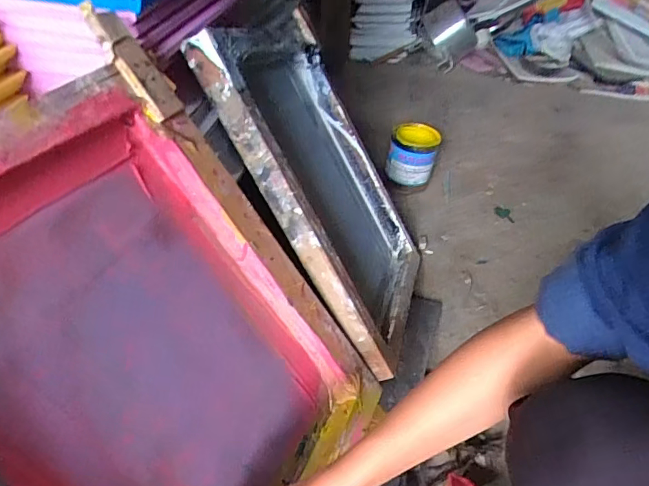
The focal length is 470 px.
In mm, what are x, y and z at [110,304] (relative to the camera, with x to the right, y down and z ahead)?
(-184, 53, 403)

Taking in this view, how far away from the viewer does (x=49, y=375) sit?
0.35 metres

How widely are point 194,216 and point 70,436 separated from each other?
0.22 meters

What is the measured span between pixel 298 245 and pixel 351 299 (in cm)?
9.1

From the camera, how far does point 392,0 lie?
185.2cm

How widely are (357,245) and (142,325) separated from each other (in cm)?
46.8

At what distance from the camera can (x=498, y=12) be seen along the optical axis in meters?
2.08

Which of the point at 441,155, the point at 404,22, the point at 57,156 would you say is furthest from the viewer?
the point at 404,22

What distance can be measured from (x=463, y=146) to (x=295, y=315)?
0.95 m

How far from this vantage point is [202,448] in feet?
1.41

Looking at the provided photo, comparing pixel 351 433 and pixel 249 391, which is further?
pixel 351 433

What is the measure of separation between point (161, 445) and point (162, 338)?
0.09 metres

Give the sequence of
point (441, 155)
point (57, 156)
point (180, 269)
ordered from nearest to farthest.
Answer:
point (57, 156)
point (180, 269)
point (441, 155)

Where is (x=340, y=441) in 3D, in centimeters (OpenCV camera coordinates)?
(1.8, 22.1, 52.0)

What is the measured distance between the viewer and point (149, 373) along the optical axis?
16.16 inches

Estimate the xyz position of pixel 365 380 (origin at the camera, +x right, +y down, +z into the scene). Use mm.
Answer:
(51, 170, 580)

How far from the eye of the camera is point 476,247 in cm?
95.1

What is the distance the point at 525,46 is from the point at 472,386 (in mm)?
1801

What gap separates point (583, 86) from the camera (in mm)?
1693

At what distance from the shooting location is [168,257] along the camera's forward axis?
1.486 feet

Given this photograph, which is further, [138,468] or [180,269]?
[180,269]

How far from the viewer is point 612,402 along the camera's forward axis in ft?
0.93
